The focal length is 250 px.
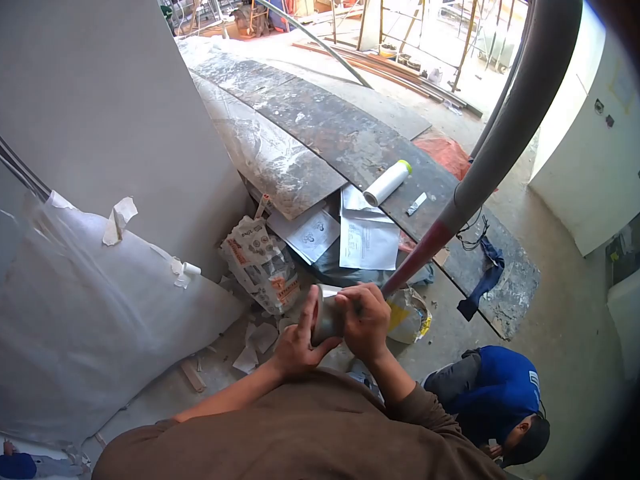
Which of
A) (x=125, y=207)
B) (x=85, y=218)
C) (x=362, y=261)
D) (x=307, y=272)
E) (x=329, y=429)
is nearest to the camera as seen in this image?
(x=329, y=429)

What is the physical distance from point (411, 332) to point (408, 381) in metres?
0.821

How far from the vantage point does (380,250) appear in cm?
105.4

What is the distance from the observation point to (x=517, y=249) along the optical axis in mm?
616

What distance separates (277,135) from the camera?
118.1 centimetres

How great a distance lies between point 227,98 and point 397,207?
4.176 ft

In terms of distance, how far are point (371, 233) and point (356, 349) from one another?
750 mm

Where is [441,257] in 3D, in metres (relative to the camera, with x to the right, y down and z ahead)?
(0.339, 0.049, 0.622)

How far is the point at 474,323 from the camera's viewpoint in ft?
4.333

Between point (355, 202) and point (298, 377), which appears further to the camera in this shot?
point (355, 202)

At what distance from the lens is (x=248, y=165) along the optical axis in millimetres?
1058

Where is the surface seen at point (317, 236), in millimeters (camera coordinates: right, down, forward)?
(-12, -16, 1071)

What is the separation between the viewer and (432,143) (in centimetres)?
127.6

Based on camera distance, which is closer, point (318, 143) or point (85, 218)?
point (85, 218)

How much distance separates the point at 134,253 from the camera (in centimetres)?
63.3

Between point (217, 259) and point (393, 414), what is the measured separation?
111.3cm

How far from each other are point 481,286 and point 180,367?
65.72 inches

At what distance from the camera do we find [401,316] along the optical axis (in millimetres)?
1142

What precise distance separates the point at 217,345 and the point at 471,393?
144.1 centimetres

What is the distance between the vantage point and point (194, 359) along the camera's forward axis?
1268 millimetres

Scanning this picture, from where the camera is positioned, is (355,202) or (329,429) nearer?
(329,429)

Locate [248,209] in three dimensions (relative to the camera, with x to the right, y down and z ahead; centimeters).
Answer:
(-34.4, -15.0, 114.8)

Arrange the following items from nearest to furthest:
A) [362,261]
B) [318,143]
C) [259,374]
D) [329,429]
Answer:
1. [329,429]
2. [259,374]
3. [318,143]
4. [362,261]
